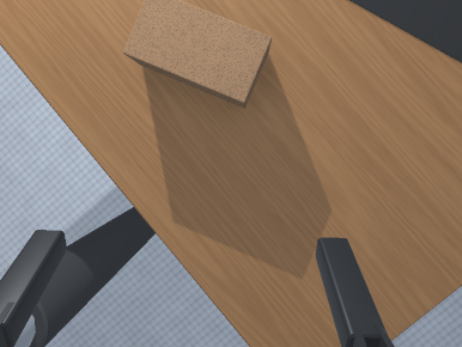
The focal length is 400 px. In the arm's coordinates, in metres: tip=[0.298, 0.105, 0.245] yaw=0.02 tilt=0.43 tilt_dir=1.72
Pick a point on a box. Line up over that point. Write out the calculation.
Box: at (198, 48)
Spot straight below the gripper: (232, 167)
Gap right in the image ≈ -0.034 m
Gap up in the image ≈ 0.120 m
Image right, in the arm's axes = (cos(yaw), sin(yaw)) = (cos(0.02), sin(0.02)) = (1.000, 0.020)
Image up, in the arm's axes = (-sin(yaw), cos(yaw)) = (-0.020, 1.000)
Move = gap right × image right + gap up × image up = -0.034 × (1.000, 0.020) + 0.120 × (-0.020, 1.000) = (-0.036, 0.119) m
Goal = tip + move = (0.298, 0.105) + (-0.036, 0.119) = (0.262, 0.224) m
Length of the move = √((-0.036)² + 0.119²) = 0.124 m
Already lined up (within 0.02 m)? 0.124 ≥ 0.02, so no
